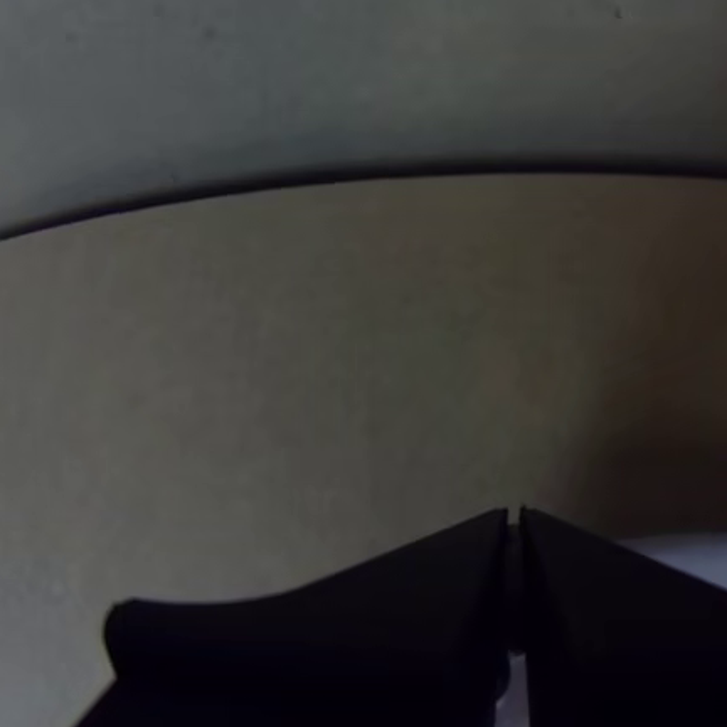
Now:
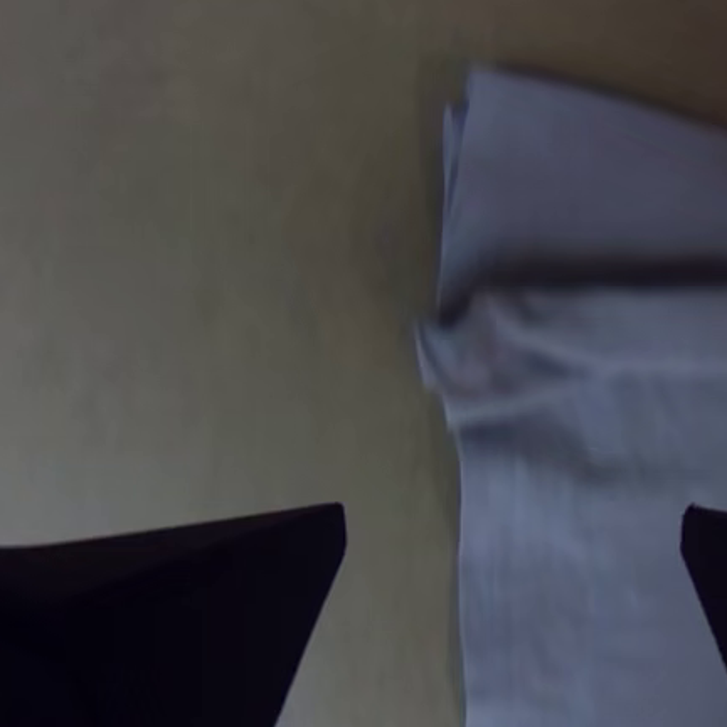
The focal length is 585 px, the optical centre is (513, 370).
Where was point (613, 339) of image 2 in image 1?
out of view
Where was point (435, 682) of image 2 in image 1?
out of view
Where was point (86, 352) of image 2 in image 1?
out of view
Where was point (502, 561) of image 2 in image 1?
out of view
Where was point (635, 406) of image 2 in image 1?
out of view
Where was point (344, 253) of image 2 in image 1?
out of view
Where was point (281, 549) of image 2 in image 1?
on the gripper
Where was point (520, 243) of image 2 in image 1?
out of view
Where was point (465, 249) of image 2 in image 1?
out of view
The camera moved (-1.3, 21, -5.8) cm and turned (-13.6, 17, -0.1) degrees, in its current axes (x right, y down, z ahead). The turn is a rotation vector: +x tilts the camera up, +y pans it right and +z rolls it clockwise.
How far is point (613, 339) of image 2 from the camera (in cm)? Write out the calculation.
In image 1: out of view, so can't triangulate
Depth by eye ≈ 22.3 cm
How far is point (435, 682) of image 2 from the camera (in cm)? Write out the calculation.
In image 1: out of view, so can't triangulate
Depth by eye ≈ 20.1 cm
